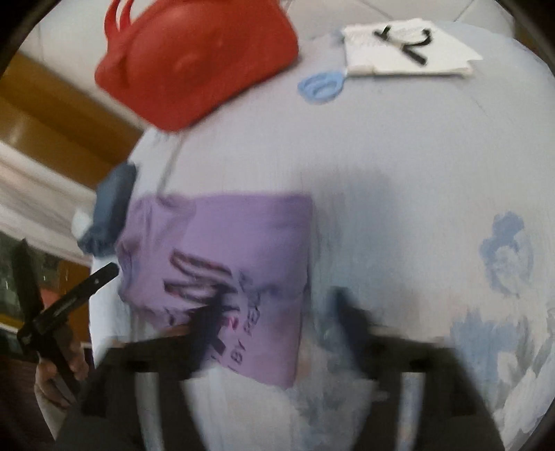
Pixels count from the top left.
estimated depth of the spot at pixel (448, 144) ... 13.7cm
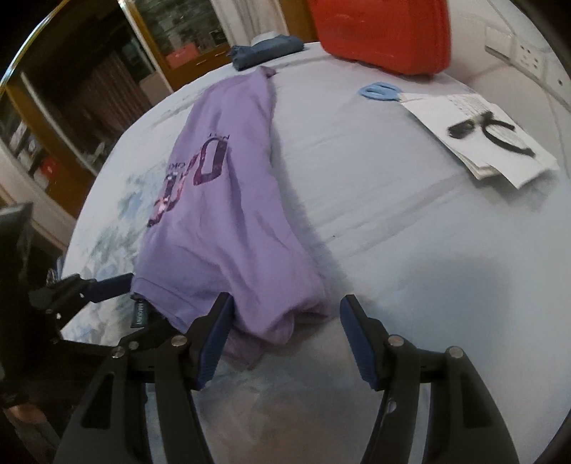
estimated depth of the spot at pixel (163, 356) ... 6.3cm
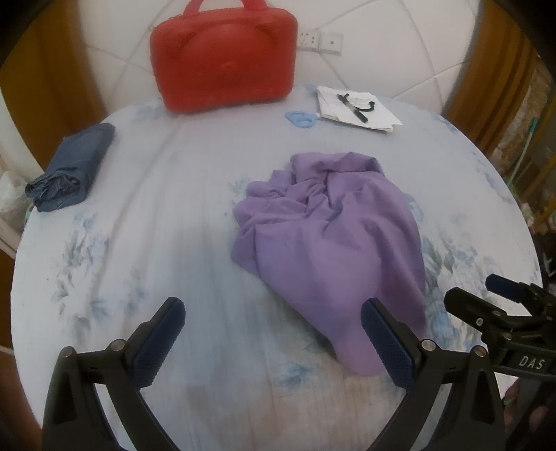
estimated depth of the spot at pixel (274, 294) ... 23.4cm
